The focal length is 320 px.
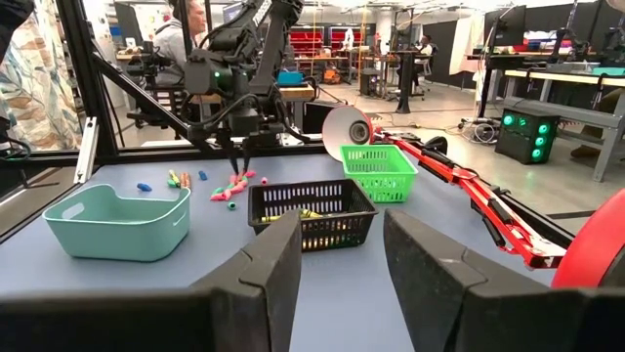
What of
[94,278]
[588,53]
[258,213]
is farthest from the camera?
[588,53]

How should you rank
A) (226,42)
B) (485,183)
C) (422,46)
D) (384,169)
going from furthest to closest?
1. (422,46)
2. (384,169)
3. (226,42)
4. (485,183)

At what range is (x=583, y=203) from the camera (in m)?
2.353

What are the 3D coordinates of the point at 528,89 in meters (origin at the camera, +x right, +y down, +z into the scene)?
(2.346, -0.946, 3.383)

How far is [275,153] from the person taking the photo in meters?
0.764

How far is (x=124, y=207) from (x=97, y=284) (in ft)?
0.464

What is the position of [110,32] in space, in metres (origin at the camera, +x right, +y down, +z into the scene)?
(-1.800, -1.300, 2.824)

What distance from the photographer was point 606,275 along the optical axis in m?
0.202

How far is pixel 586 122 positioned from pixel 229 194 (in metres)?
3.477

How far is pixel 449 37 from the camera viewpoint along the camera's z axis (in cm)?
430.5

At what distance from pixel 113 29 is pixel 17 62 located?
2.611 feet

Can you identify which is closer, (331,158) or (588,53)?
(331,158)

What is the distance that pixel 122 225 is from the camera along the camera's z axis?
0.347m

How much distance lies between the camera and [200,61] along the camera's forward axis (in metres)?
0.511

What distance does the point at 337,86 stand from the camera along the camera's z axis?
470.4 cm

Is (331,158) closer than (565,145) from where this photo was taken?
Yes

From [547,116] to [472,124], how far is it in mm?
772

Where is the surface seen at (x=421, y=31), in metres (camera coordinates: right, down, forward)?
(1.574, -2.075, 4.496)

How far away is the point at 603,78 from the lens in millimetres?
2530

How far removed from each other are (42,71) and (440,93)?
4.791 meters

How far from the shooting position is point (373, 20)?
430.7 cm

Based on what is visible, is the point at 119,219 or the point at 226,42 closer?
the point at 119,219

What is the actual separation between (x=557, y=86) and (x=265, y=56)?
3.840 m
